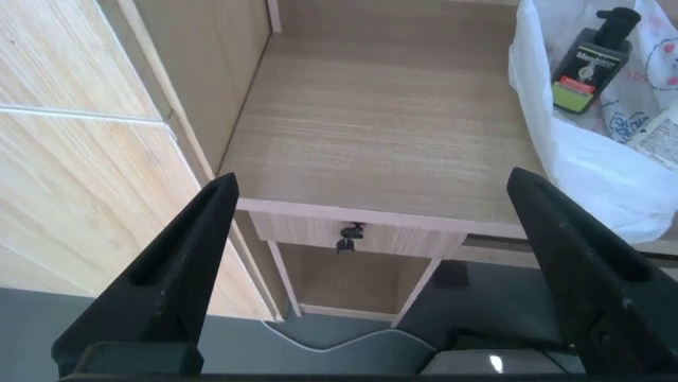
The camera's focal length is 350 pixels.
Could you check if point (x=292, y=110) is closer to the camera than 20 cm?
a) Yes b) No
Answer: b
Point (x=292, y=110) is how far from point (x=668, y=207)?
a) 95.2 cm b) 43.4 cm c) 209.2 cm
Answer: b
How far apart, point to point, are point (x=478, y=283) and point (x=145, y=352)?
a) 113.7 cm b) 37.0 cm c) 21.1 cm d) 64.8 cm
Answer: a
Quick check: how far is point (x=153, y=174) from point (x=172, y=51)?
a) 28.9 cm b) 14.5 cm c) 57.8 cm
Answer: b
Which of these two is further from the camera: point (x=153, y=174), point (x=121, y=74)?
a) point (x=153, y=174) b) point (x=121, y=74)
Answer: a
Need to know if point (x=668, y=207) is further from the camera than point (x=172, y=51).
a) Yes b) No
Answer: a
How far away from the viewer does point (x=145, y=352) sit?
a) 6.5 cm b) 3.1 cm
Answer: a
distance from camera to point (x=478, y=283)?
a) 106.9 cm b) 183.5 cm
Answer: a
